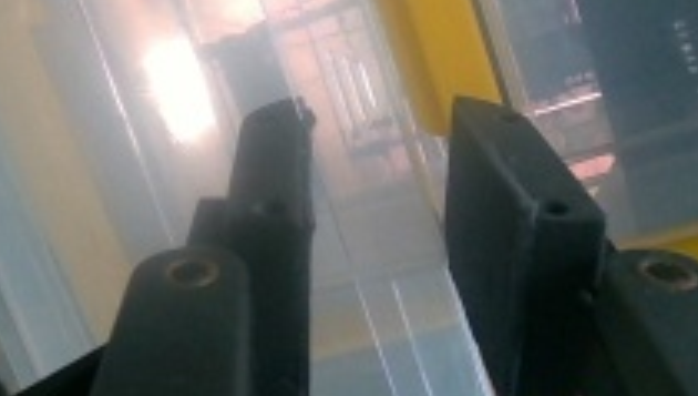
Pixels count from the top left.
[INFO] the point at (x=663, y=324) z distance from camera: 67 mm.
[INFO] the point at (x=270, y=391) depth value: 81 mm.
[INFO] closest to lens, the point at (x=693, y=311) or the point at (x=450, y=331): The point at (x=693, y=311).
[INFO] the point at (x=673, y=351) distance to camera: 63 mm.
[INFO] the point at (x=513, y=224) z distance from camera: 80 mm.
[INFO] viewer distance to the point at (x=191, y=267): 73 mm.
